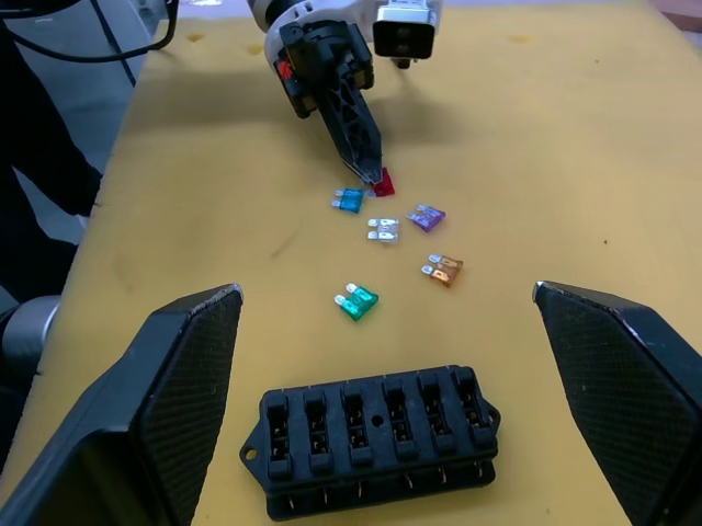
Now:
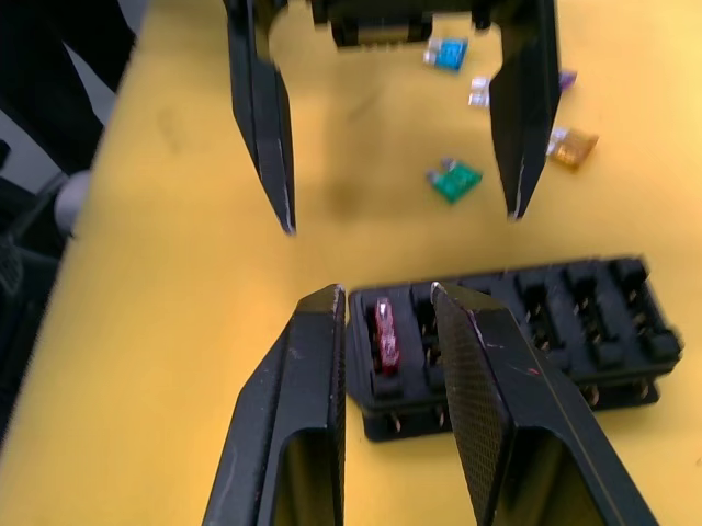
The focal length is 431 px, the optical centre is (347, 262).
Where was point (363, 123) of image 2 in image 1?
[285, 257]
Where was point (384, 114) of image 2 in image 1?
[301, 250]
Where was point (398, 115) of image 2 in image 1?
[312, 250]
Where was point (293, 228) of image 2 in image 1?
hidden
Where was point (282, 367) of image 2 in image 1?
on the gripper
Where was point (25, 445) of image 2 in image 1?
out of view
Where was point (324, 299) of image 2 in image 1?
on the gripper
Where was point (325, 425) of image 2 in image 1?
on the gripper
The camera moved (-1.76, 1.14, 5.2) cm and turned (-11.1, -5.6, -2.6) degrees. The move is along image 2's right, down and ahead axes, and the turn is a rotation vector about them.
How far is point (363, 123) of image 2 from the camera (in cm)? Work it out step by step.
Same point in image 1: (285, 257)
Lens distortion: small
Corrected for the turn = (285, 257) rotated by (11.1, 5.6, 2.6) degrees = (329, 171)
Shift in y = 171 − 123 = 48 px
Pixels from centre = 171 − 262 = -91 px
Depth = (focal length × move down − pixels from centre × move ahead) ÷ shift = (431 × 1.14 − (-91) × 5.2) ÷ 48 = (491.34 − (-473.2)) ÷ 48 = 964.54 ÷ 48 = 20.1 cm
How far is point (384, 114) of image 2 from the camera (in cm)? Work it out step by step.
Same point in image 1: (301, 250)
Lens distortion: small
Corrected for the turn = (301, 250) rotated by (11.1, 5.6, 2.6) degrees = (345, 164)
Shift in y = 164 − 114 = 50 px
Pixels from centre = 164 − 262 = -98 px
Depth = (focal length × move down − pixels from centre × move ahead) ÷ shift = (431 × 1.14 − (-98) × 5.2) ÷ 50 = (491.34 − (-509.6)) ÷ 50 = 1000.94 ÷ 50 = 20.0 cm
